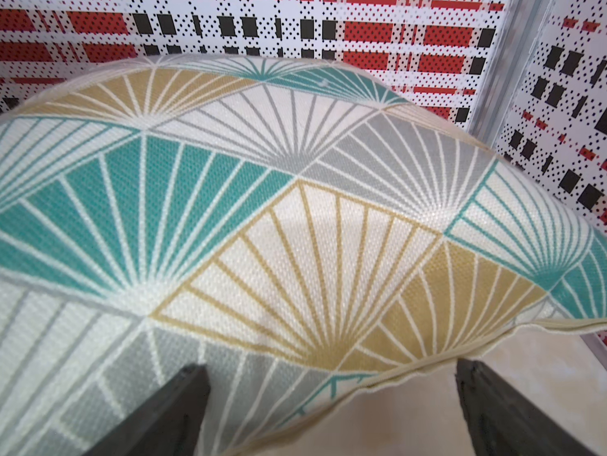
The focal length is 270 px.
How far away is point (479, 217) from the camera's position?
13.0 centimetres

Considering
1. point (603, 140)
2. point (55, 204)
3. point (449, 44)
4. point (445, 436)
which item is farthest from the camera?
point (449, 44)

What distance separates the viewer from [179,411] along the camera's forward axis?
87 millimetres

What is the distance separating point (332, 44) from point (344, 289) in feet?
1.278

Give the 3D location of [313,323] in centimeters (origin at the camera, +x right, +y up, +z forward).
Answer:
(0.5, -3.5, 10.9)

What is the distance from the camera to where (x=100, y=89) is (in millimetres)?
162

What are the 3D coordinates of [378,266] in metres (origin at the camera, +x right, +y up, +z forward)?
(0.034, -0.016, 0.117)

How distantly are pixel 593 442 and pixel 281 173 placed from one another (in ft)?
0.887

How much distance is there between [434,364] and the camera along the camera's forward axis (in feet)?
0.465

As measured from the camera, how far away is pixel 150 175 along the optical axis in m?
0.121

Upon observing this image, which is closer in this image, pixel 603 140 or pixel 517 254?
pixel 517 254

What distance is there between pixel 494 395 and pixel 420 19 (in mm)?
440

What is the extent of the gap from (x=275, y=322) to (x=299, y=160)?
0.069m

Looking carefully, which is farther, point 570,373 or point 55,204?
point 570,373

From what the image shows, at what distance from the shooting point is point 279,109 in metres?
0.154

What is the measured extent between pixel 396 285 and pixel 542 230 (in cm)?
9.2

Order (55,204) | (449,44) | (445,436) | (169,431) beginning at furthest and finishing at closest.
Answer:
(449,44), (445,436), (55,204), (169,431)

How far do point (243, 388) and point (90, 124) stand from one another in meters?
0.130

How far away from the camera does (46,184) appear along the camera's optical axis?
117 mm

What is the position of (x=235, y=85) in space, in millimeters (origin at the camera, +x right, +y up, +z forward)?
(-39, 79, 167)

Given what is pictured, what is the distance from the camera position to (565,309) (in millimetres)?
144

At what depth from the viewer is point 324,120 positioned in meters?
0.149
